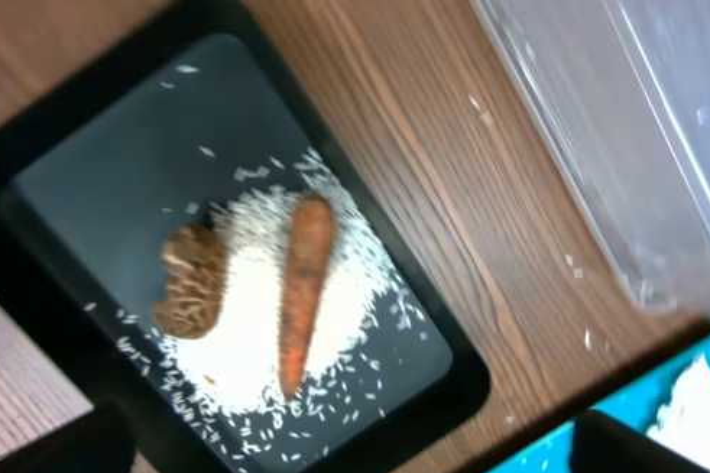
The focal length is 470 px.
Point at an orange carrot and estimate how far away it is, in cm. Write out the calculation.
Location: (305, 290)
Edge pixels: (282, 293), (318, 298)
Span in pixels = sqrt((318 - 282)^2 + (298 - 293)^2) = 36 px
Physical span: about 2.1 cm
Distance = focal length * physical span / span in pixels = 470 * 2.1 / 36 = 27.4 cm
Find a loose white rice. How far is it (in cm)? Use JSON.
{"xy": [346, 313], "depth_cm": 29.3}
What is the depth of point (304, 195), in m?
0.275
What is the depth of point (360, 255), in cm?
28.6
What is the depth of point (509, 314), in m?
0.310
